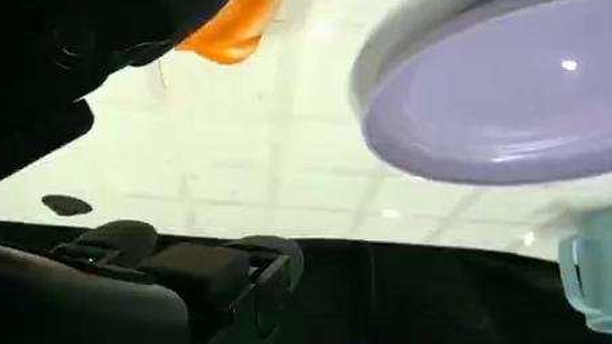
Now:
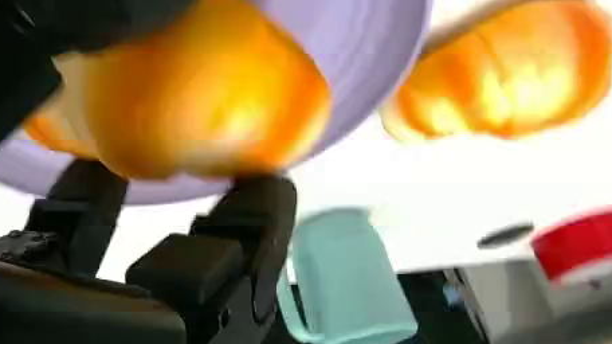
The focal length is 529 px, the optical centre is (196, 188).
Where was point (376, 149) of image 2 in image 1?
out of view
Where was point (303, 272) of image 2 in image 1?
[587, 255]
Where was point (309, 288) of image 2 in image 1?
[591, 269]
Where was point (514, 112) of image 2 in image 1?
out of view
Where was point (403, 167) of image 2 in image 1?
out of view
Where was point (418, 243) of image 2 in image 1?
out of view
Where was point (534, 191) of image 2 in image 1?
out of view
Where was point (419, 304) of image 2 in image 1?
out of view
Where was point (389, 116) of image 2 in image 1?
out of view
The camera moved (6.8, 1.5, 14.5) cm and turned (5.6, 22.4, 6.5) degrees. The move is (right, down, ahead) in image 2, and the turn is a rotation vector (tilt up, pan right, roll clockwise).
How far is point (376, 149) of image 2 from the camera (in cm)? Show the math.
In image 1: out of view, so can't triangulate
Depth ≈ 32.5 cm
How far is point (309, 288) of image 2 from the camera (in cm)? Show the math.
In image 1: (591, 269)
Lens distortion: too large to triangulate
Depth ≈ 38.2 cm
